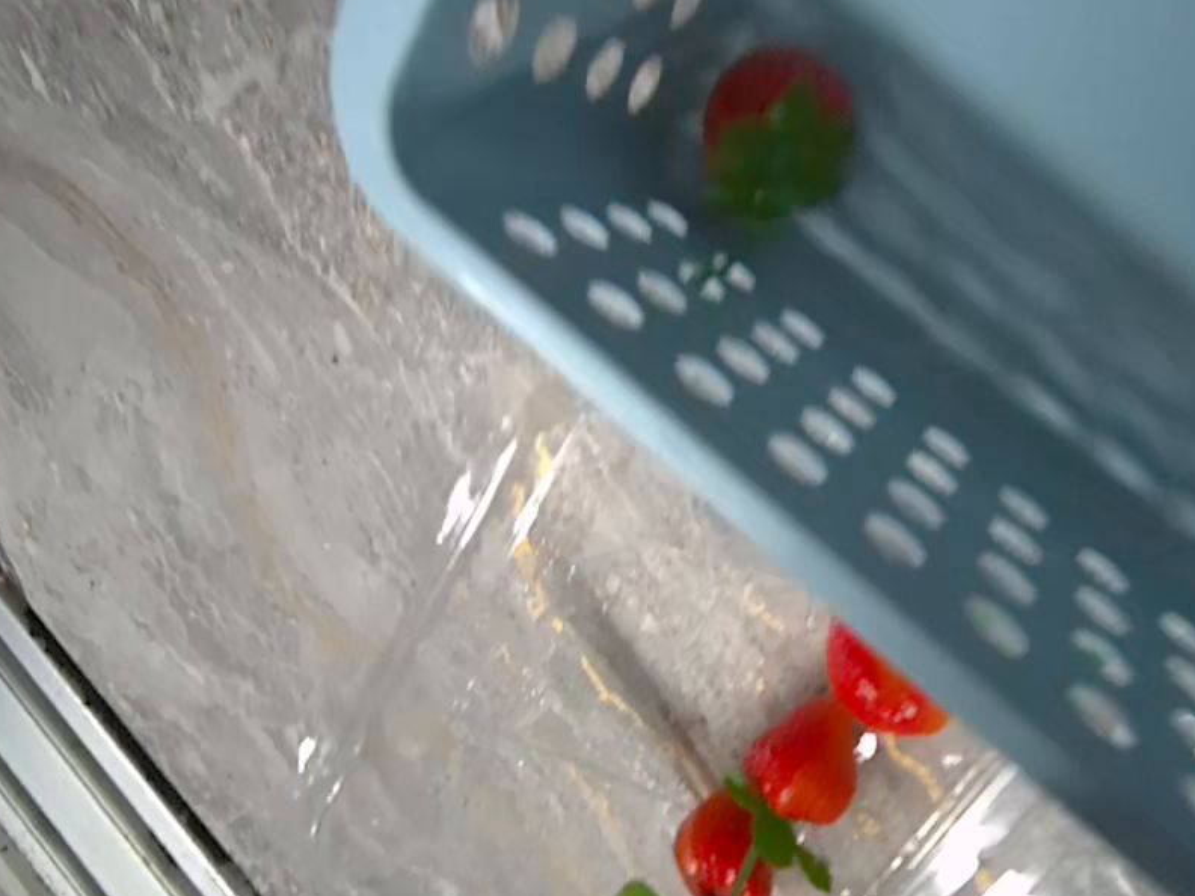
will need to grip the red strawberry near (782, 122), how wide is it Just about 2.5 centimeters.
